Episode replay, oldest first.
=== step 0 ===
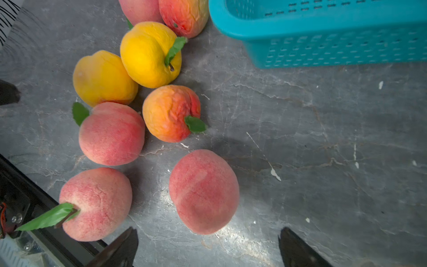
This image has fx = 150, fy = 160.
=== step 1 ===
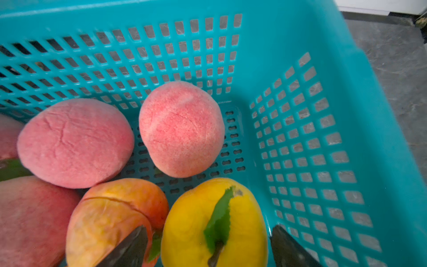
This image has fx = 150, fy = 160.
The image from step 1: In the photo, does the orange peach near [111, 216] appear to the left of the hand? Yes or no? Yes
